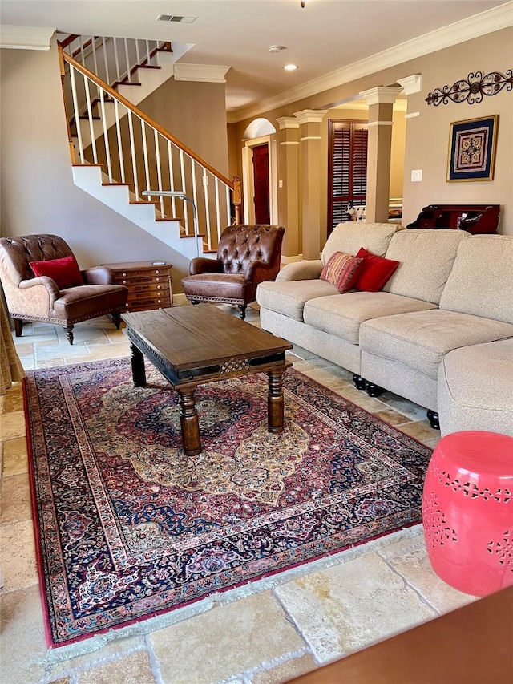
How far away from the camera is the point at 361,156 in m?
9.13

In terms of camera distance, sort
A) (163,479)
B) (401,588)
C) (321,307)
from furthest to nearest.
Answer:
(321,307) > (163,479) > (401,588)

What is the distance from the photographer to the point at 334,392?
10.2 ft

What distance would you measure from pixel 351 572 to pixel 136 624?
70cm

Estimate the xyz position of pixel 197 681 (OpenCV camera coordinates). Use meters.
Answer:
(-0.15, 0.89, 1.28)

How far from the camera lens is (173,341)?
2.63 meters

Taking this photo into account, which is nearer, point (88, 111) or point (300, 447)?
point (300, 447)

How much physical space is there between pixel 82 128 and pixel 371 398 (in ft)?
16.9

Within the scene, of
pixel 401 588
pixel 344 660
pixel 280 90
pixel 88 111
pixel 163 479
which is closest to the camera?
pixel 344 660

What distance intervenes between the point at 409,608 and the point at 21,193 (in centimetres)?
523

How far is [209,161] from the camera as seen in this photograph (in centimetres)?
686

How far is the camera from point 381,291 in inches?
144

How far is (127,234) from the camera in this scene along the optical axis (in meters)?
5.64

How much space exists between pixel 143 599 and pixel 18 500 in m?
0.88

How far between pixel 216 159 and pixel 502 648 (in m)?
6.94

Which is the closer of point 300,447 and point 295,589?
point 295,589

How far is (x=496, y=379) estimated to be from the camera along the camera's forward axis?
193 cm

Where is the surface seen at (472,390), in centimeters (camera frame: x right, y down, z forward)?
(84, 19, 191)

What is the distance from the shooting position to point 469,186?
16.9 ft

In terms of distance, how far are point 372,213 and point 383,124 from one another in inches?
44.2

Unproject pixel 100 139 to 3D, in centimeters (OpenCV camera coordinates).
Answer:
(-204, -264, 641)

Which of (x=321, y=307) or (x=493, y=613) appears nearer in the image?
(x=493, y=613)

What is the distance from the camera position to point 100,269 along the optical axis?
4883 millimetres
